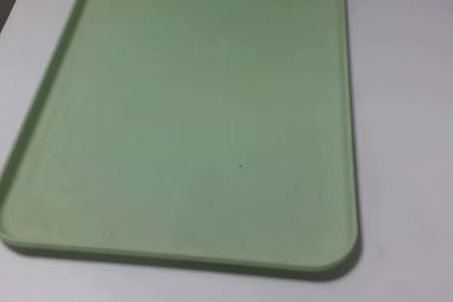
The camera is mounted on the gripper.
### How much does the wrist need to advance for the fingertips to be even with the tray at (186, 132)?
35.1 cm more.

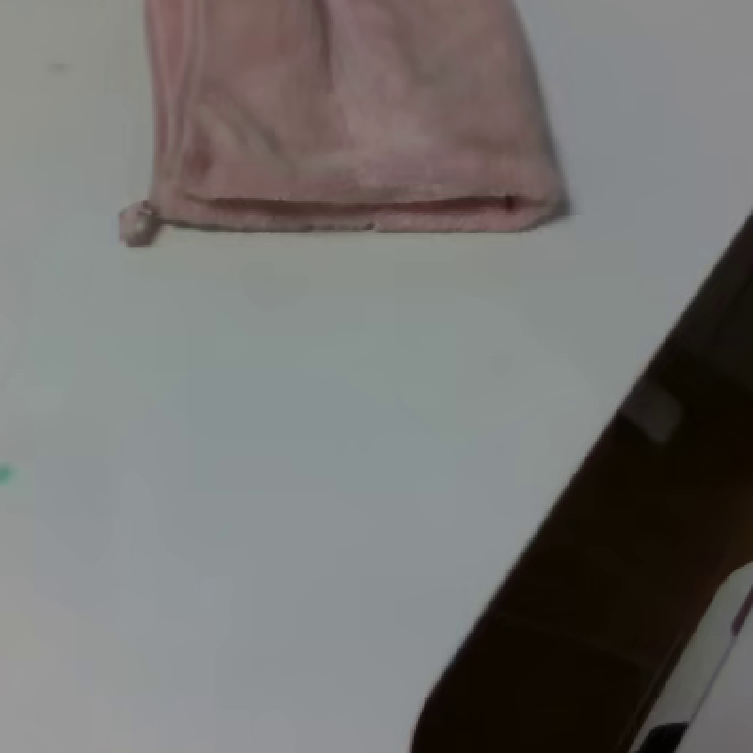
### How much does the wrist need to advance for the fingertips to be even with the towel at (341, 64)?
40.8 cm more.

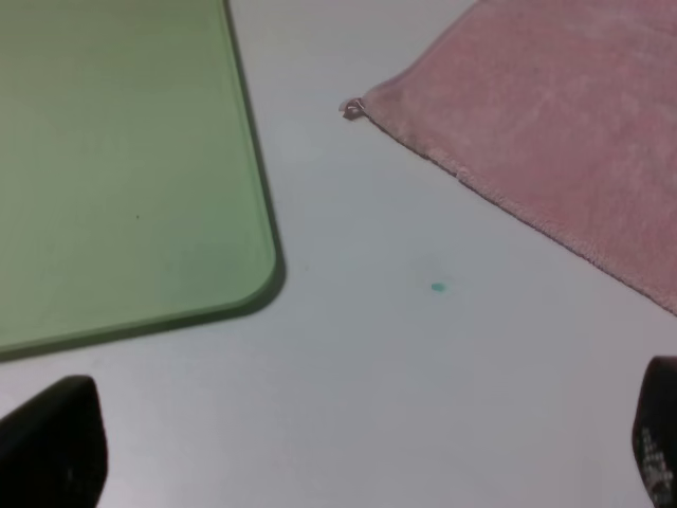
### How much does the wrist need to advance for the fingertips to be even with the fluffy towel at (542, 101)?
40.8 cm more.

